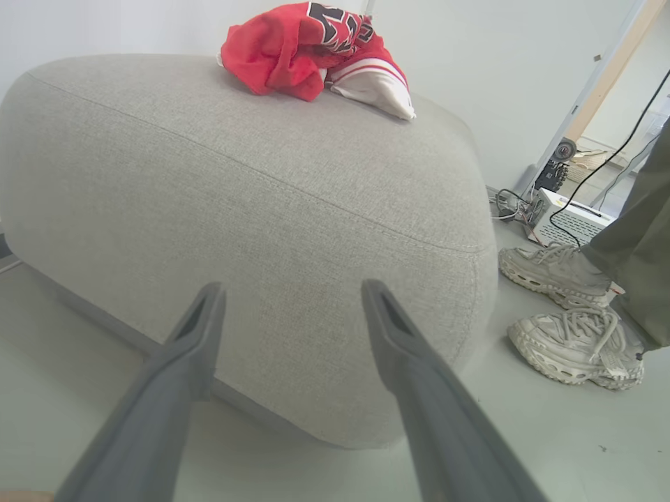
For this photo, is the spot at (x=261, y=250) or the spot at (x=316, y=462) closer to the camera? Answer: the spot at (x=261, y=250)
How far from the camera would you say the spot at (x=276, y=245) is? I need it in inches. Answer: 10.4 in
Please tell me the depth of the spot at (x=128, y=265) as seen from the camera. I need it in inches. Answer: 12.2 in
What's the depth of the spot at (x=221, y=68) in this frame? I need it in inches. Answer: 15.5 in
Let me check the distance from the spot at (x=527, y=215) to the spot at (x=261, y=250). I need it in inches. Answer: 54.0 in
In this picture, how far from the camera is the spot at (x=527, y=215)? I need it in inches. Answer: 54.0 in
